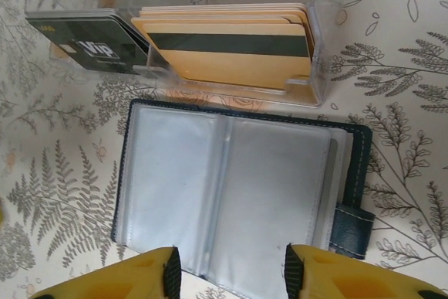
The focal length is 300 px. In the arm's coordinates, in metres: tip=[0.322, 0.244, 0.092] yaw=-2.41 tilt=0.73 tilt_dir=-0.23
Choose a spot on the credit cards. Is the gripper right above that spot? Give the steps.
Credit cards: at (227, 63)
Where the gripper would land: (290, 231)
Error right in the picture ≈ -0.024 m
Error up in the picture ≈ 0.085 m
Picture right, in the arm's axes = (cos(yaw), sin(yaw)) = (cos(-2.41), sin(-2.41)) = (-0.744, -0.668)
Picture up, in the arm's axes = (-sin(yaw), cos(yaw)) = (0.668, -0.744)
Move = error right * picture right + error up * picture up = -0.024 * (-0.744, -0.668) + 0.085 * (0.668, -0.744) = (0.075, -0.047) m
New position = tip + move = (0.322, 0.244) + (0.075, -0.047) = (0.397, 0.197) m
Length of the move = sqrt(0.075^2 + (-0.047)^2) = 0.089 m
Lined up (within 0.02 m)? 0.089 >= 0.02, so no
